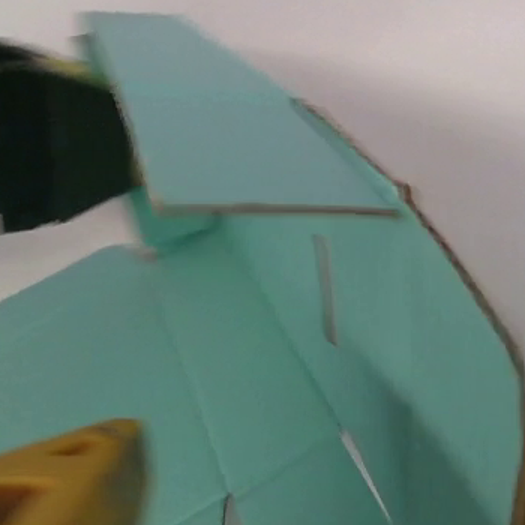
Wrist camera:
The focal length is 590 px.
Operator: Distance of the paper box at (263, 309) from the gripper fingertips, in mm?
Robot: 184 mm
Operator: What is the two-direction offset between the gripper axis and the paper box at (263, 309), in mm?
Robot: 24 mm to the left; 81 mm down
